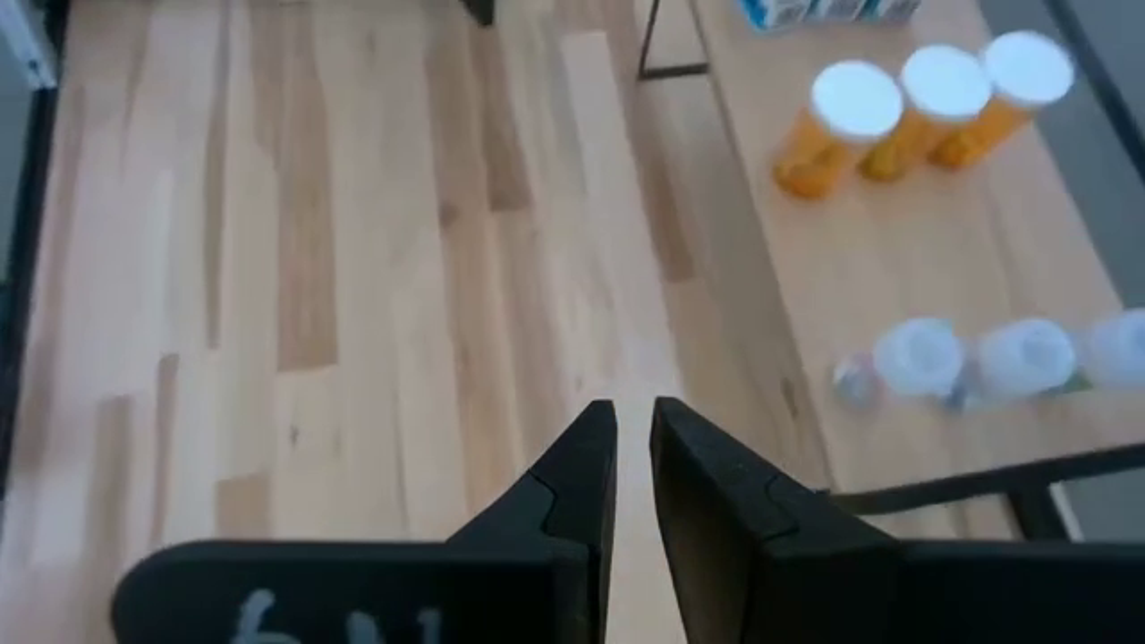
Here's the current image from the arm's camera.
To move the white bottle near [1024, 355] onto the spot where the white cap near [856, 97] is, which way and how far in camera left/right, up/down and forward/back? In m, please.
Left by 0.061 m, then up by 0.127 m, then forward by 0.031 m.

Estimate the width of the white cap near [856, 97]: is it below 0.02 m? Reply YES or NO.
NO.

